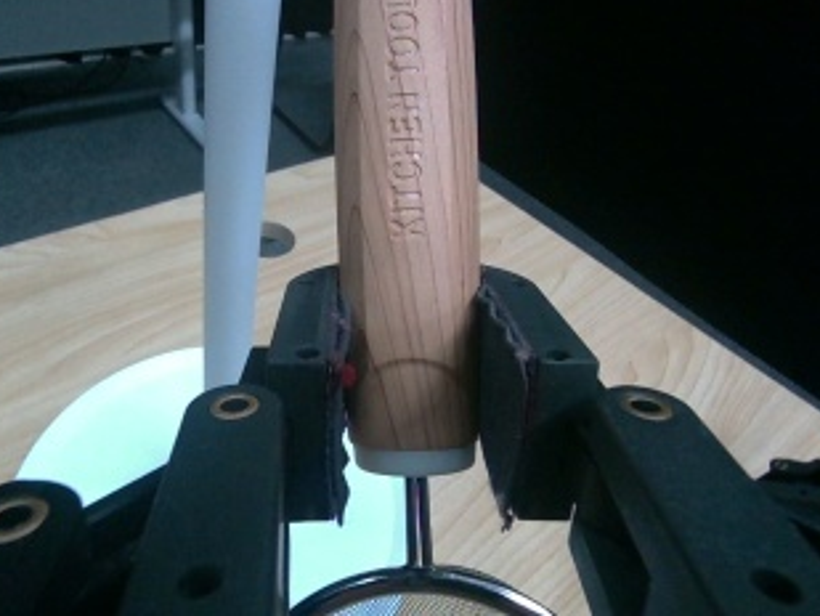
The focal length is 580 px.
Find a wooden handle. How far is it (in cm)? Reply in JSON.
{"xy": [404, 112], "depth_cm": 9.4}
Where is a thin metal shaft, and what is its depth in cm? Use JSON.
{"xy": [420, 505], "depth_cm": 9.6}
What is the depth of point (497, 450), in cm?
8.8
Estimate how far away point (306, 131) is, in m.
1.868
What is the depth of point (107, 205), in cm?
143.1
